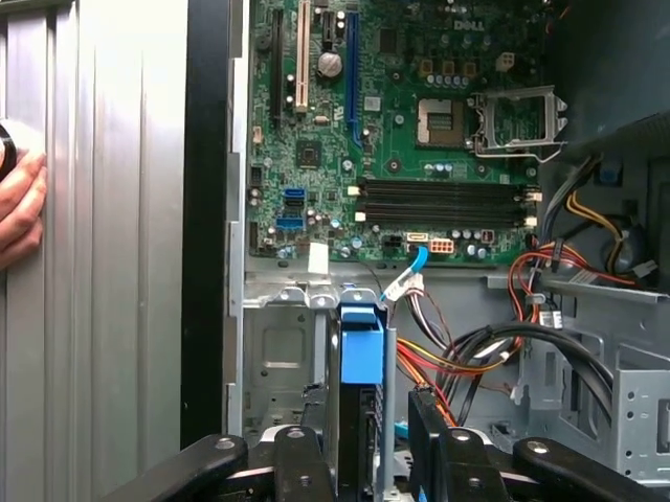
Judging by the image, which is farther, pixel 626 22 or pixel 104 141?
pixel 104 141

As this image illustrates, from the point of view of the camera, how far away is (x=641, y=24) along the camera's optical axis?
0.25 meters

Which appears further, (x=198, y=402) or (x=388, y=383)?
(x=388, y=383)

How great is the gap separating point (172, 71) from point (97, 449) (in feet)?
1.09

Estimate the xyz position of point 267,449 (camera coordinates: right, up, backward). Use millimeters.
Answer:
(-18, -51, -108)

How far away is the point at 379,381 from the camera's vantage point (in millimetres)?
208

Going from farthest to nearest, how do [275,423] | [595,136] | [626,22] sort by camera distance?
[275,423] > [595,136] > [626,22]

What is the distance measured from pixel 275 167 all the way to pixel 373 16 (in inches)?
5.96

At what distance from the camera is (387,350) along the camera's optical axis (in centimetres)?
21.7

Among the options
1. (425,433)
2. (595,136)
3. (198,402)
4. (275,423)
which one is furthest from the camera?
(275,423)

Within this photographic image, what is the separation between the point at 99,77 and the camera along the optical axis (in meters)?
0.35

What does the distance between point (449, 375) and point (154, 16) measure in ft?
1.26

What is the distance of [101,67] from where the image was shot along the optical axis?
351mm

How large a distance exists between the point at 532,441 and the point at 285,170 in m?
0.28

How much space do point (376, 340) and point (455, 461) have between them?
0.370ft

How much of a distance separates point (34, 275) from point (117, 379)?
11.3 cm

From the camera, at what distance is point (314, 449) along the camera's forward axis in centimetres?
10.0

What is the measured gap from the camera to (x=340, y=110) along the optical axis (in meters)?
0.34

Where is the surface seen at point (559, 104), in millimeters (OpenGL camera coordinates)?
(179, 122, -327)

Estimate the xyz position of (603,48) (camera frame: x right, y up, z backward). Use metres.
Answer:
(0.187, 0.145, -0.286)

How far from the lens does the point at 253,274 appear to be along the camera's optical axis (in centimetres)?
34.8

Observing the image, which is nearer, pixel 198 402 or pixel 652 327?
pixel 198 402

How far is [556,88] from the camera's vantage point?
34.1cm
